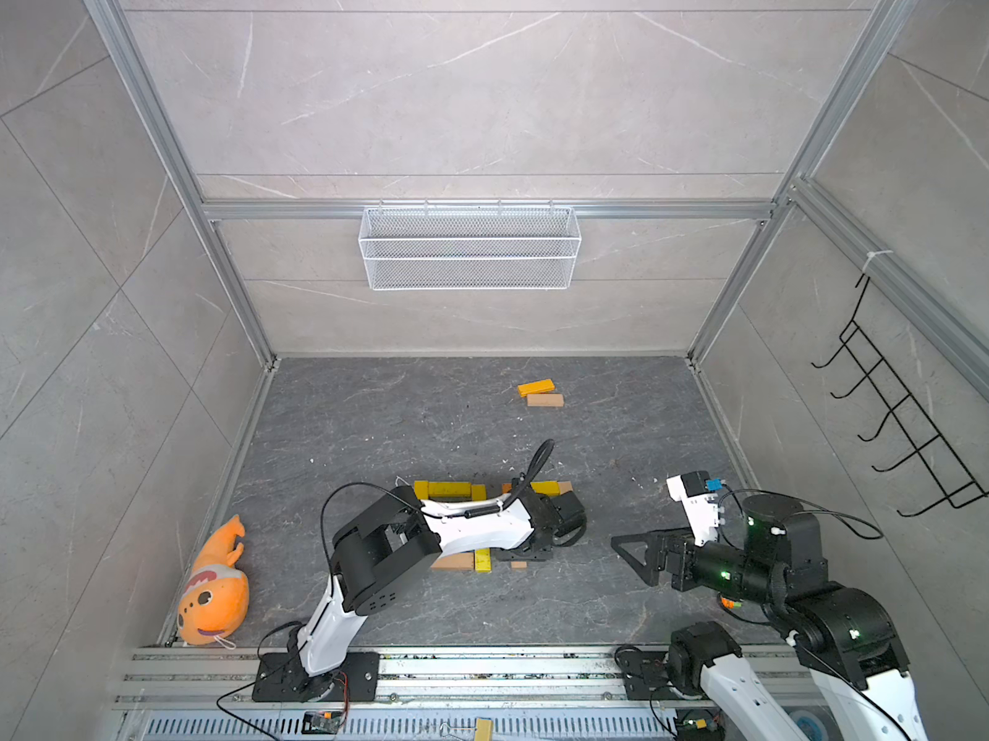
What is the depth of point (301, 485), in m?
0.981
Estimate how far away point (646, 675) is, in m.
0.747
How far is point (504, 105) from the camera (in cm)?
79.2
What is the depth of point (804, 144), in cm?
84.8
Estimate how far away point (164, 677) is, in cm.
76.2
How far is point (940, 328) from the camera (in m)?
0.609
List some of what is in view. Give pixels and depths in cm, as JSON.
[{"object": "yellow block held", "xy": [436, 489], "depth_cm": 96.2}, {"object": "tan wooden block", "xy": [536, 400], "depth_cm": 112.2}, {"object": "aluminium base rail", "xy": [424, 693], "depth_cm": 74.4}, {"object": "white wire mesh basket", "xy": [531, 254], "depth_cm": 89.8}, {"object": "black wire hook rack", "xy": [879, 372], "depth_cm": 73.9}, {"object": "orange plush toy", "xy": [214, 600], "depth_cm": 74.0}]
